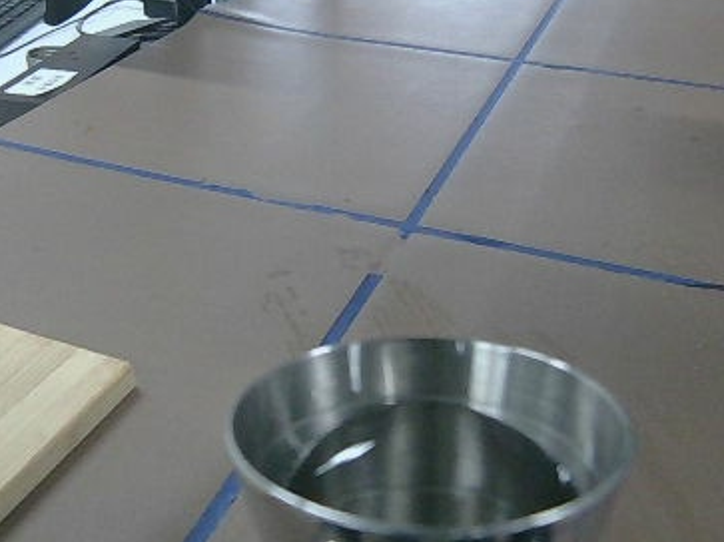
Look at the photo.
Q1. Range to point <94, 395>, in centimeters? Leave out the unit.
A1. 50.0

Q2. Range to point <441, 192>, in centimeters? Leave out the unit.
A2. 74.6

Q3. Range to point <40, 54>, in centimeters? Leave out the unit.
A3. 114.6

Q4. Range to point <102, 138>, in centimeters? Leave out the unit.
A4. 82.1

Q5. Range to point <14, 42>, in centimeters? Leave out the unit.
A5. 132.7

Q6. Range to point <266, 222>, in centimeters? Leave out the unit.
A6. 69.9

